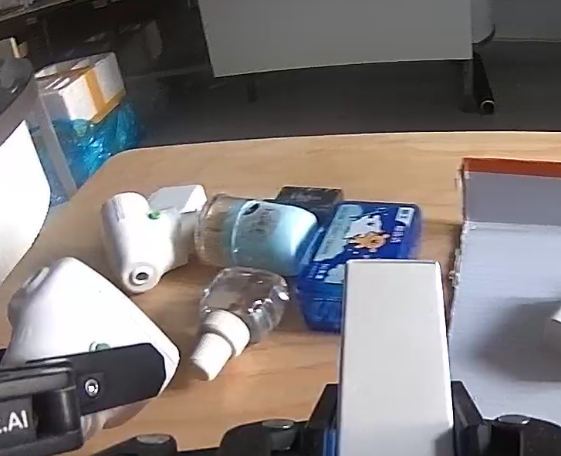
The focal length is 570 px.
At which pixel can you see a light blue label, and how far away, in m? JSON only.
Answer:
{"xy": [251, 234], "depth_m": 0.346}

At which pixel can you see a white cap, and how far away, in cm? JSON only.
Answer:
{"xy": [238, 315], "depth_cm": 30.8}

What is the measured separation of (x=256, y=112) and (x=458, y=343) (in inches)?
51.54

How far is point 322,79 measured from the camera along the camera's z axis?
161.7cm

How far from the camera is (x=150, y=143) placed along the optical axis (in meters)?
1.497

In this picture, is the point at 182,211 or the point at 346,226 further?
the point at 182,211

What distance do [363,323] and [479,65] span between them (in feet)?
5.034

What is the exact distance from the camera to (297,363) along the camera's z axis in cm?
30.4

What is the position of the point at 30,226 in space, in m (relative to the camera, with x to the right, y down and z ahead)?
(-0.358, -0.006, 0.767)

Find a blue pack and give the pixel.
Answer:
[363,251]

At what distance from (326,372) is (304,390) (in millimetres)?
16

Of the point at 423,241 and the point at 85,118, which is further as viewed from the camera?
the point at 85,118

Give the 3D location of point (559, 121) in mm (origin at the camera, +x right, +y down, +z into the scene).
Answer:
(638, -257, 1215)

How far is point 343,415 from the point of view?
10.5 centimetres

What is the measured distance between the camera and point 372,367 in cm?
11.1

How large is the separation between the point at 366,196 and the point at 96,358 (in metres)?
0.291

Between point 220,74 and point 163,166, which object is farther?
point 220,74

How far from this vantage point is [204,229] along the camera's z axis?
363 millimetres

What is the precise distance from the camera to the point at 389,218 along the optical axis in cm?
34.1

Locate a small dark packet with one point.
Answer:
(311,195)

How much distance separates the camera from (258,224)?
0.346 metres
